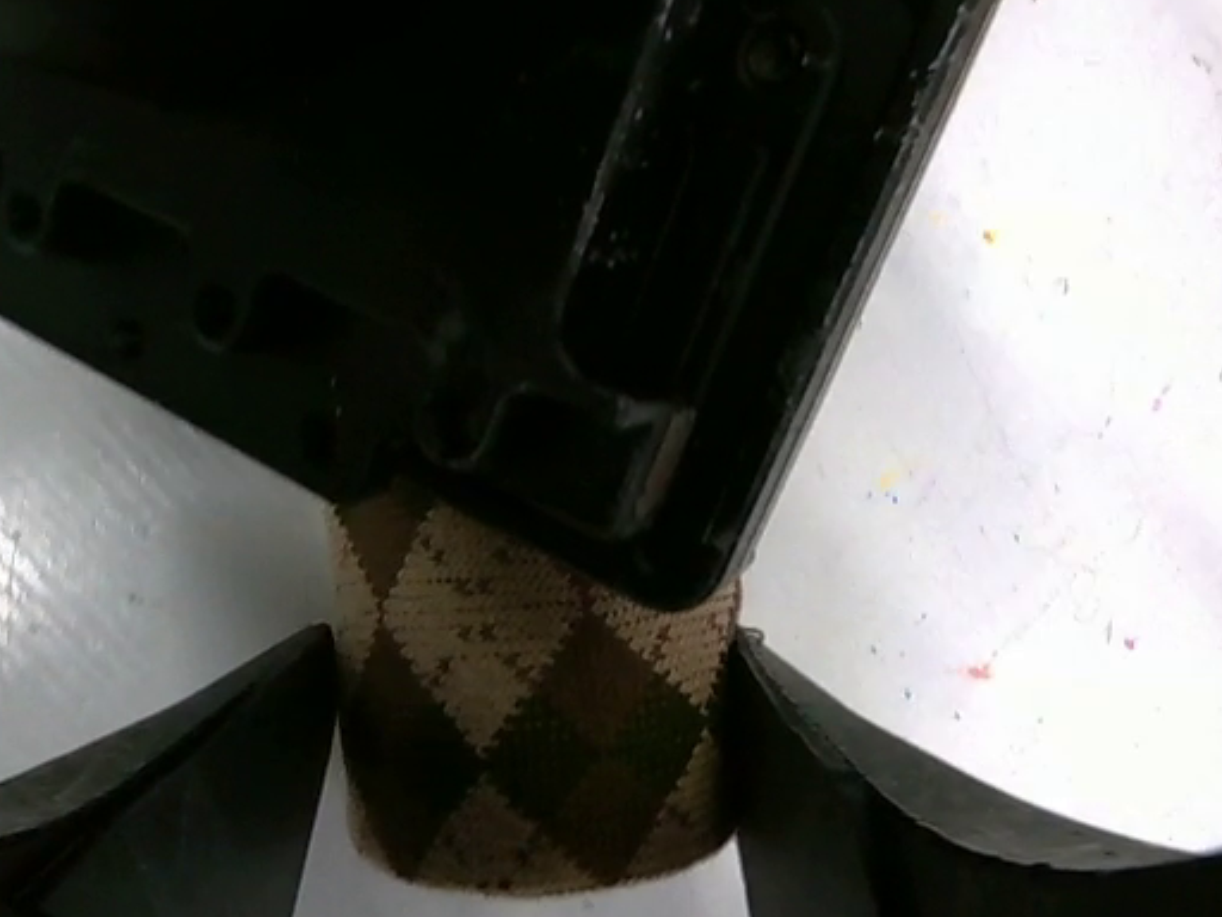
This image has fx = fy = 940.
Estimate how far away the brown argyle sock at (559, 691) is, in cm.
12.8
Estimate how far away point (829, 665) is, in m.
0.192
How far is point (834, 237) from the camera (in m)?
0.061
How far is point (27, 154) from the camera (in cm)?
7.0
